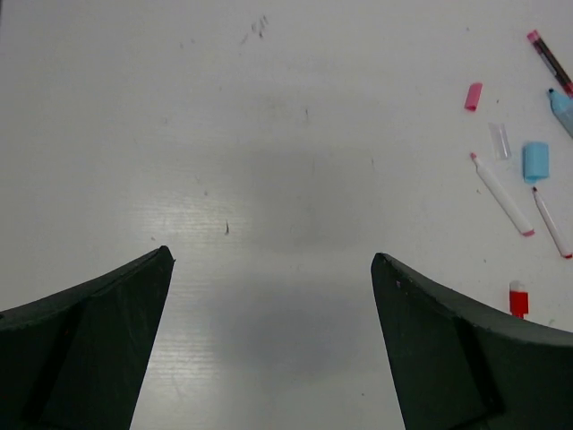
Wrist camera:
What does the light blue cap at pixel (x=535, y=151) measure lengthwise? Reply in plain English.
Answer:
Along its longest axis, the light blue cap at pixel (x=535, y=151) measures 4.5 cm.
